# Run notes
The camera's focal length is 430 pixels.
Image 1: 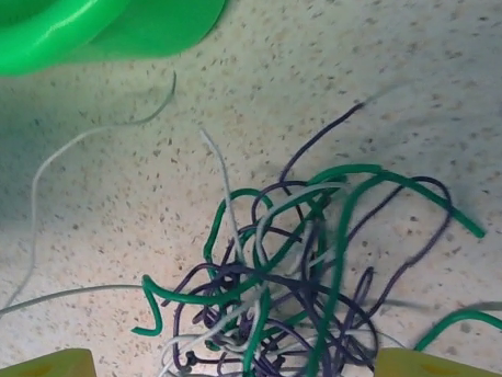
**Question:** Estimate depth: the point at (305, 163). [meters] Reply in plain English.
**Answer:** It's roughly 0.189 m from the lens.

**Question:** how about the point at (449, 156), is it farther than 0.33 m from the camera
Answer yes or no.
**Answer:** No

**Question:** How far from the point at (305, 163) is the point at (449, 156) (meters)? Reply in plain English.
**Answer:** roughly 0.056 m

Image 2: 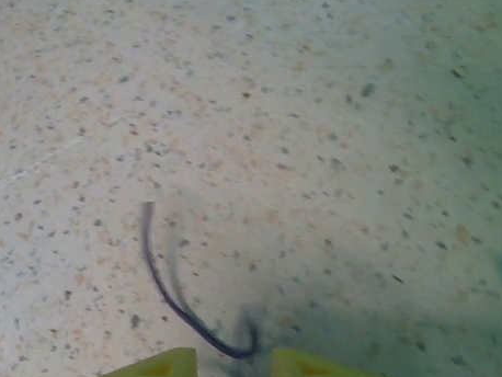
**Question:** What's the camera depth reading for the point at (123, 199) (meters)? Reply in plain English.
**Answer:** Roughly 0.149 m.

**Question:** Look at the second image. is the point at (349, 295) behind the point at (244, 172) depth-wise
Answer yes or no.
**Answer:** No

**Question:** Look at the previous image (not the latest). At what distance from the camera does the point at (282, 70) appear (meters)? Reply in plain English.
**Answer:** 0.197 m, roughly.

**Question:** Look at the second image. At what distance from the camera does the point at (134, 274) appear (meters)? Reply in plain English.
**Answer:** About 0.136 m.

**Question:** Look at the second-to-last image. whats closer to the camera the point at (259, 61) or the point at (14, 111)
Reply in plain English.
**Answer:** the point at (259, 61)

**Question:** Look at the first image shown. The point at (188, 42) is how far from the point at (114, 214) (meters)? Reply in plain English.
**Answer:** Roughly 0.099 m.

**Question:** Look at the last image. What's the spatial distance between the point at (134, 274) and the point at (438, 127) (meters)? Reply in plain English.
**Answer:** 0.104 m

